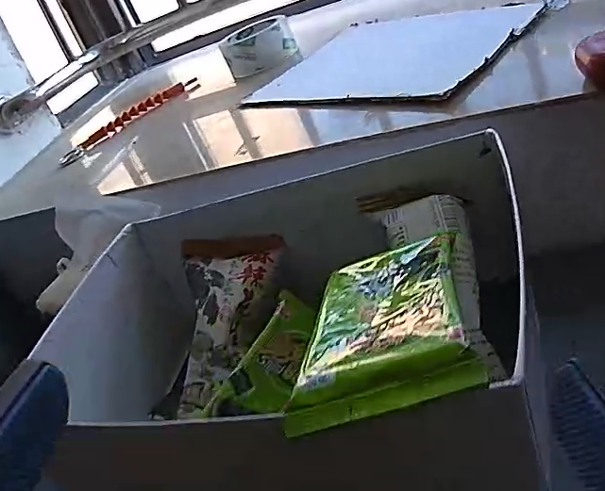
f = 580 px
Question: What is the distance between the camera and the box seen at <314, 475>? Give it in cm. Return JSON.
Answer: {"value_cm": 25.3}

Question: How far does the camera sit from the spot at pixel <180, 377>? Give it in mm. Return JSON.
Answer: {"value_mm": 462}

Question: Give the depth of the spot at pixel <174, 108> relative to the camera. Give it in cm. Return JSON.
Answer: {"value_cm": 71.7}

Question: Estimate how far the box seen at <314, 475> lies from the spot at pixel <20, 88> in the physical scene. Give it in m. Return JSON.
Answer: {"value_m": 0.856}

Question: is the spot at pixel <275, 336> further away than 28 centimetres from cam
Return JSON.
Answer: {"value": true}

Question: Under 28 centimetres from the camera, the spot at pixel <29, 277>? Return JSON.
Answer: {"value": false}

